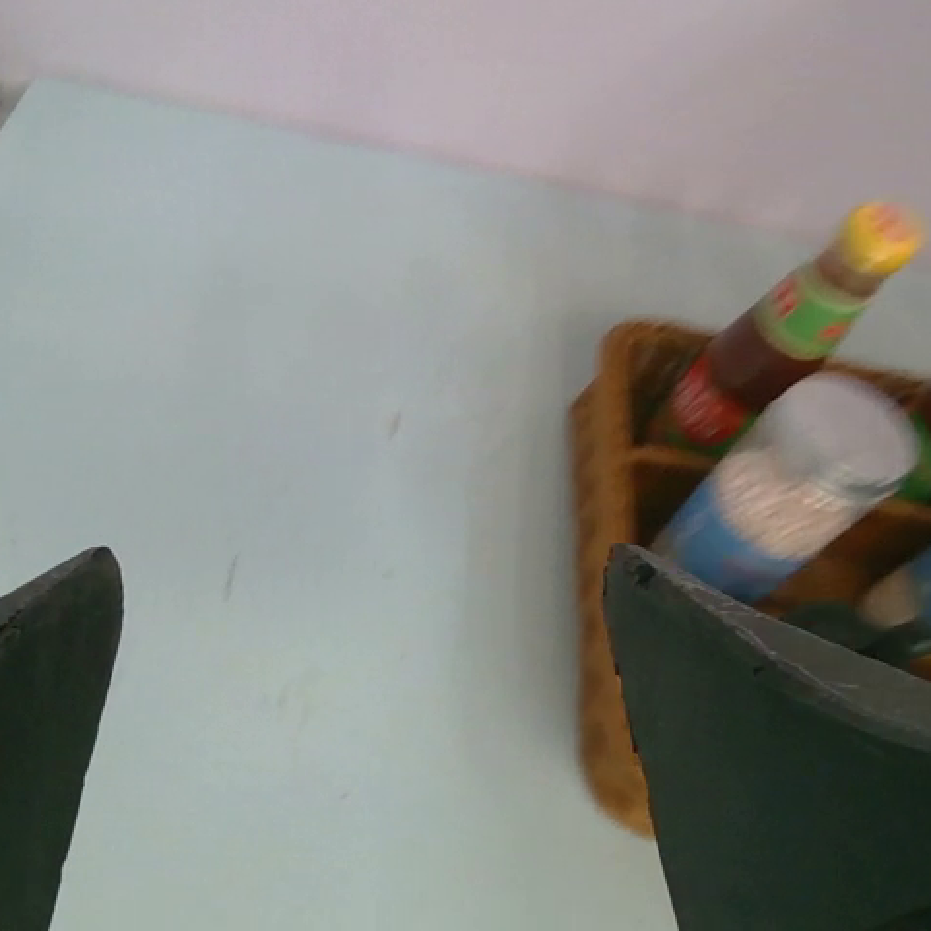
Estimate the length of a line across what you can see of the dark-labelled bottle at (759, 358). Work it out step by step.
Real span ~ 16.1 cm
Endpoints: (668, 442), (914, 217)
Apparent span = sqrt((914 - 668)**2 + (442 - 217)**2) = 333 px
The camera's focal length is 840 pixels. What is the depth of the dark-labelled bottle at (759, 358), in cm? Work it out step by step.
Depth = focal length * real span / apparent span = 840 * 16.1 / 333 = 40.6 cm
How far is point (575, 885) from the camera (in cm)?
37.9
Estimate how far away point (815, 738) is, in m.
0.08
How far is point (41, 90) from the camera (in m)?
0.64
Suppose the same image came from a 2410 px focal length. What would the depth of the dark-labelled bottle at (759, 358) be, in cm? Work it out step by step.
Depth = focal length * real span / apparent span = 2410 * 16.1 / 333 = 116.5 cm
